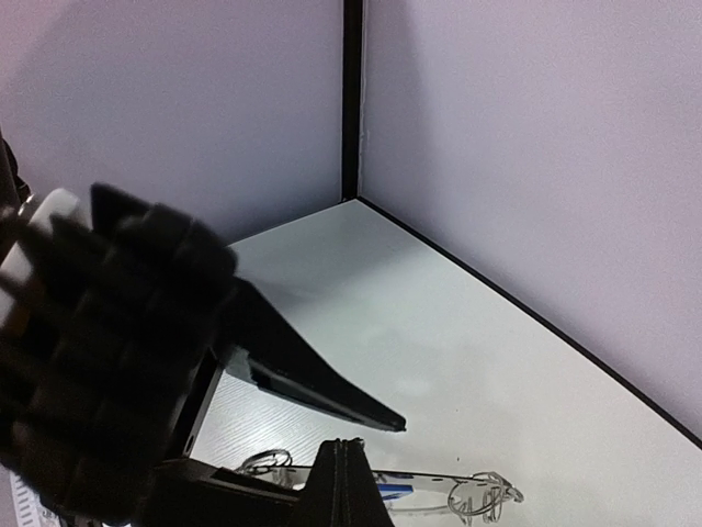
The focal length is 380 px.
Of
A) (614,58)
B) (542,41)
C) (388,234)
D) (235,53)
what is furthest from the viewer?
(388,234)

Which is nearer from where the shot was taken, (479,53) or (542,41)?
(542,41)

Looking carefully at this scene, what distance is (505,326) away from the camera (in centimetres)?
57.5

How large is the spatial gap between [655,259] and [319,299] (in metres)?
0.530

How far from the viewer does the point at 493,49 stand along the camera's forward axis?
0.494 m

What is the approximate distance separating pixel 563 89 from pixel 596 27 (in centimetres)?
10.6

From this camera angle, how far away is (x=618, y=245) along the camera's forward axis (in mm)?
442

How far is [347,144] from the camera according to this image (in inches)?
34.55

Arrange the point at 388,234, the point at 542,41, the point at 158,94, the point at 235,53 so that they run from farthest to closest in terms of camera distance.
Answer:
the point at 388,234 → the point at 235,53 → the point at 158,94 → the point at 542,41

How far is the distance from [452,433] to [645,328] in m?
0.342

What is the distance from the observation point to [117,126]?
1.743 feet

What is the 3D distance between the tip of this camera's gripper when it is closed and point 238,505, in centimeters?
3.4

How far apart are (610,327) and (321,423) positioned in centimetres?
46.9

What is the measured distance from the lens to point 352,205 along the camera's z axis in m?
0.877

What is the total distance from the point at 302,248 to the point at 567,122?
52.6 centimetres

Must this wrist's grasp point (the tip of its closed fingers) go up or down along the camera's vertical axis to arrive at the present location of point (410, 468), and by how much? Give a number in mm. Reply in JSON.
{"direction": "down", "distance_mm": 188}

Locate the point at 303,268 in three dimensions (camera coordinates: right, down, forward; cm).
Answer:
(-7.0, 0.7, 69.0)

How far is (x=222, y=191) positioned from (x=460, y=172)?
1.542 ft

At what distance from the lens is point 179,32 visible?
1.687 ft

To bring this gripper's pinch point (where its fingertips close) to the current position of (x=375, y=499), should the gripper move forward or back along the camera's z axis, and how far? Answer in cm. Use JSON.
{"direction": "back", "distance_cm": 2.8}

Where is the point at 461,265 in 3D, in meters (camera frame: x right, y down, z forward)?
(0.241, 0.001, 0.731)

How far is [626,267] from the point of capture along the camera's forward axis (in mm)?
441

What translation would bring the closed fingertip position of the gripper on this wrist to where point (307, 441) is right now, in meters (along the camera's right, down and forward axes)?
(-0.041, 0.164, 0.330)

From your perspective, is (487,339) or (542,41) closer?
(542,41)

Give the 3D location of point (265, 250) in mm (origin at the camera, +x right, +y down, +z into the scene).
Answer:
(-148, -27, 733)

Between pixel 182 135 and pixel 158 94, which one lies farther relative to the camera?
pixel 182 135

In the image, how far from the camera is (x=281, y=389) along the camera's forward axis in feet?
0.459
